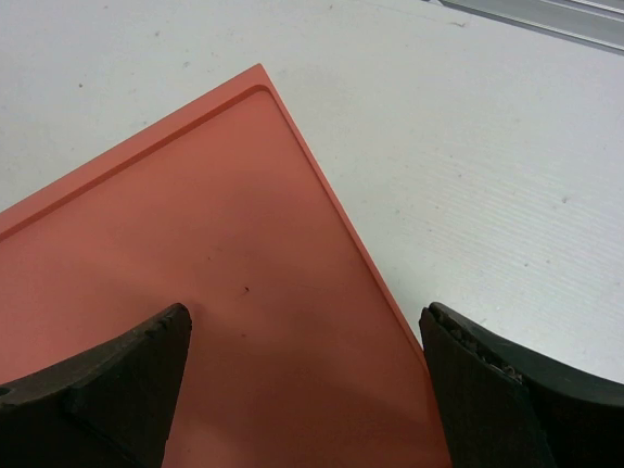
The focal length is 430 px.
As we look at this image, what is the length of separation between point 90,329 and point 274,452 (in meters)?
0.085

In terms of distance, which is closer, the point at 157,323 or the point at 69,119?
the point at 157,323

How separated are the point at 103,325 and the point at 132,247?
3.2 cm

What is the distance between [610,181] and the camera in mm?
285

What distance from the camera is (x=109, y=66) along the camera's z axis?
370mm

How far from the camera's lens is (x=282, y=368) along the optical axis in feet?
0.493

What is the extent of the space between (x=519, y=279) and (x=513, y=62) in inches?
6.29

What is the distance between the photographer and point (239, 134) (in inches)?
6.66

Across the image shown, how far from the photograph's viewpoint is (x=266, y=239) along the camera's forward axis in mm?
160

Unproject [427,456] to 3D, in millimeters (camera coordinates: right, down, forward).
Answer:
(38, 74, 139)

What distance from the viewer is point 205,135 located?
171mm

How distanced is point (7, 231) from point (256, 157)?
10.9cm

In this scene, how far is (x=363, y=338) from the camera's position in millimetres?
148

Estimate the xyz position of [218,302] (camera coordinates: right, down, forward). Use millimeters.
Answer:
(-35, 26, 158)

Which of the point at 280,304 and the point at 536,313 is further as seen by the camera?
the point at 536,313

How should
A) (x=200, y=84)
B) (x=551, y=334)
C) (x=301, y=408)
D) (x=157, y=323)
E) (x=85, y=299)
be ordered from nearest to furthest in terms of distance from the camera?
(x=157, y=323) → (x=301, y=408) → (x=85, y=299) → (x=551, y=334) → (x=200, y=84)

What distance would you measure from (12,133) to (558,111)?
1.447ft

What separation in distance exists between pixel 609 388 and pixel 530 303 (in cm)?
22.1

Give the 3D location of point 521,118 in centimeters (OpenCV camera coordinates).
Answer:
(14.9, -8.2, 30.4)

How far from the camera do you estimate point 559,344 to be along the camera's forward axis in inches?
10.54

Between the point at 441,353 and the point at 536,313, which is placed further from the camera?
the point at 536,313

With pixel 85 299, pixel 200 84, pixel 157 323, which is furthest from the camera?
pixel 200 84

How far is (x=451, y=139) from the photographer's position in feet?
1.013
